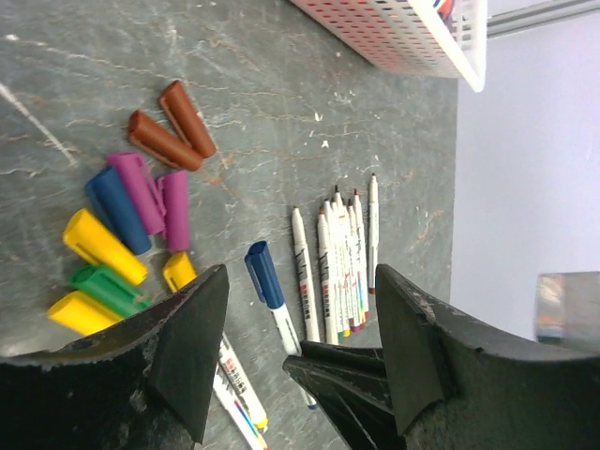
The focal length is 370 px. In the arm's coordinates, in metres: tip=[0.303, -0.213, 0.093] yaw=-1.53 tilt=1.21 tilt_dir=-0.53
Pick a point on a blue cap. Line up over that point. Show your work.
Blue cap: at (259, 262)
Where the gripper would land: (184, 263)
Gap right in the picture ~ 0.027 m
Gap up in the picture ~ 0.000 m
Picture right, in the arm's axes = (cos(yaw), sin(yaw)) = (cos(-1.53), sin(-1.53)) = (0.041, -0.999)
Picture up, in the arm's axes = (-sin(yaw), cos(yaw)) = (0.999, 0.041)
Move = gap right * picture right + gap up * picture up = 0.027 * (0.041, -0.999) + 0.000 * (0.999, 0.041) = (0.001, -0.027) m
Goal = tip + move = (0.303, -0.213) + (0.001, -0.027) = (0.304, -0.240) m
Length of the move = sqrt(0.001**2 + (-0.027)**2) = 0.027 m
Lined up already (within 0.02 m)? 0.027 >= 0.02, so no
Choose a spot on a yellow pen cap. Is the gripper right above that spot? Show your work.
Yellow pen cap: at (86, 236)
Where the gripper would land: (184, 263)
Gap right in the picture ~ -0.049 m
Gap up in the picture ~ 0.015 m
Picture right, in the arm's axes = (cos(yaw), sin(yaw)) = (cos(-1.53), sin(-1.53)) = (0.041, -0.999)
Picture up, in the arm's axes = (-sin(yaw), cos(yaw)) = (0.999, 0.041)
Move = gap right * picture right + gap up * picture up = -0.049 * (0.041, -0.999) + 0.015 * (0.999, 0.041) = (0.013, 0.050) m
Goal = tip + move = (0.303, -0.213) + (0.013, 0.050) = (0.316, -0.163) m
Length of the move = sqrt(0.013**2 + 0.050**2) = 0.052 m
Lined up (within 0.02 m)? 0.052 >= 0.02, so no
